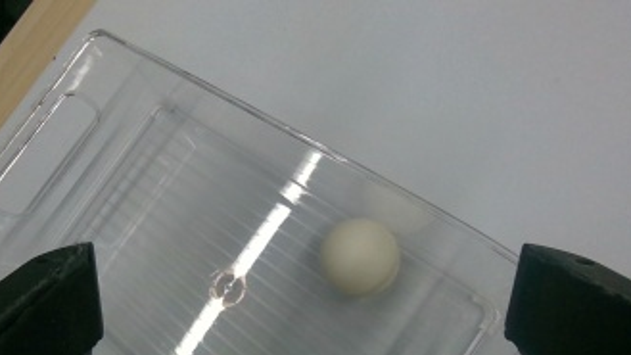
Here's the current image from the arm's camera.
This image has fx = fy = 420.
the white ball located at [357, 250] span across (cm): 4
